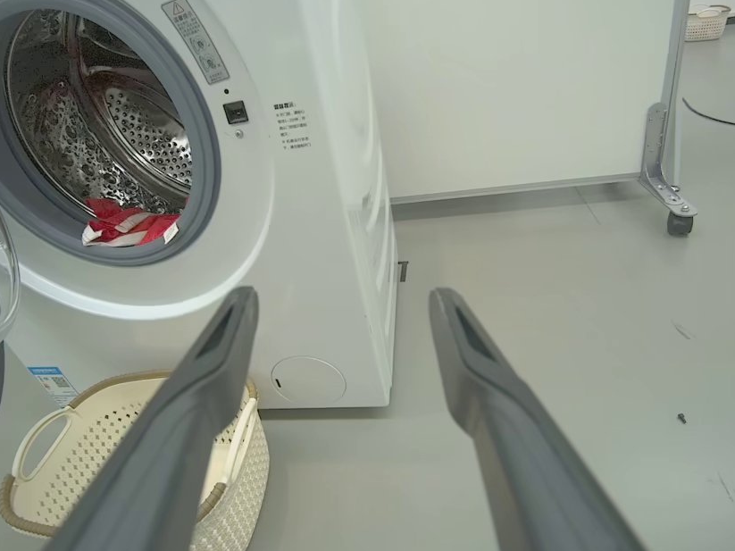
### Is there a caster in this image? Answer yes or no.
yes

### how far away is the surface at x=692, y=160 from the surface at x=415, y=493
approximately 46.5 inches

